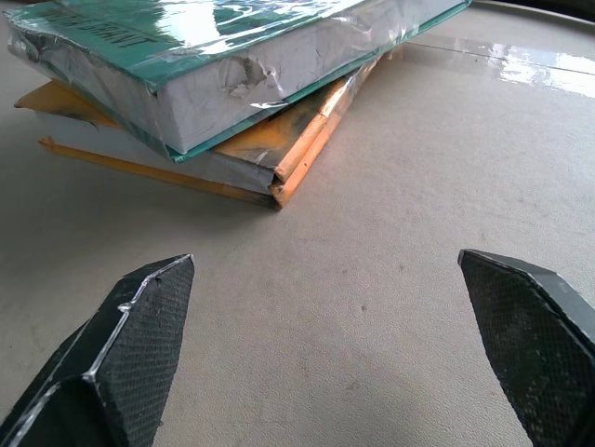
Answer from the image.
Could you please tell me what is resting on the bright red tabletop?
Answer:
The surface is actually grey; books rest on it.
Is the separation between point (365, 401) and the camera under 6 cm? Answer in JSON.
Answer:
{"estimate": false}
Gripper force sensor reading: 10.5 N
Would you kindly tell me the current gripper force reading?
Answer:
It is 10.5 N.
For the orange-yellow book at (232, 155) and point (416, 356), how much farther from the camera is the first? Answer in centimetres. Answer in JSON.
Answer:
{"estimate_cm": 3.5}
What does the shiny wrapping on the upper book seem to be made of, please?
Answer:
It seems to be made of clear plastic.
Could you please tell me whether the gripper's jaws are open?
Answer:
Yes, they are open.
